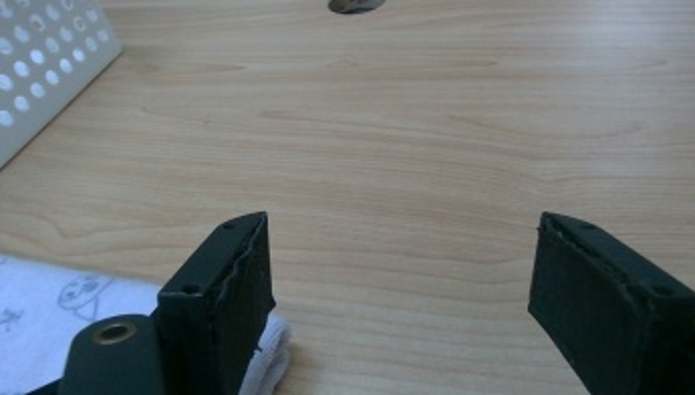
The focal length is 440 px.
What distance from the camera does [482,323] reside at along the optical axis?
16.2 cm

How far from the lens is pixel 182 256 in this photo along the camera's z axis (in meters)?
0.208

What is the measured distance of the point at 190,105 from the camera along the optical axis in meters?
0.298

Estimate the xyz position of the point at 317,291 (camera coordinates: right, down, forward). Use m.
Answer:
(-0.013, 0.039, 0.184)

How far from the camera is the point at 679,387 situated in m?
0.064

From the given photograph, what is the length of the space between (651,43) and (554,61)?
6.2 cm

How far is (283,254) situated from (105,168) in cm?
13.8

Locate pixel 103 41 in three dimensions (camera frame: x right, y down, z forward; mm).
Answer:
(-186, -119, 344)

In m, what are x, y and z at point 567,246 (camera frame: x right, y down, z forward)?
(0.043, 0.010, 0.084)

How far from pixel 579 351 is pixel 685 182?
0.161 m

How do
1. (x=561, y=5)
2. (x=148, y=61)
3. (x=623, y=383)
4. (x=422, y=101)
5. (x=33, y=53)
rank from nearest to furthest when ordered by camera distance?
(x=623, y=383) → (x=422, y=101) → (x=33, y=53) → (x=561, y=5) → (x=148, y=61)

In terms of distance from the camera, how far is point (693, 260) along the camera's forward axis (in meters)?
0.165

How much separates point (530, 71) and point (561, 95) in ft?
0.096

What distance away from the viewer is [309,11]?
371 mm

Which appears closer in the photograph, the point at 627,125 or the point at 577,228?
the point at 577,228

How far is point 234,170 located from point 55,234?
0.097 m

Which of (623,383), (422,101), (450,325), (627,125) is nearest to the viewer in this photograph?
(623,383)

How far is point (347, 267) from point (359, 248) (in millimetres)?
11

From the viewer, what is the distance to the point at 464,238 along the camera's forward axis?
0.190 meters

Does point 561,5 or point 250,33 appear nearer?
point 561,5

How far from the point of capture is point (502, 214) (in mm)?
196

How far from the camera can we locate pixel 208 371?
0.227 ft

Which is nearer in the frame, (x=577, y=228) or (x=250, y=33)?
(x=577, y=228)
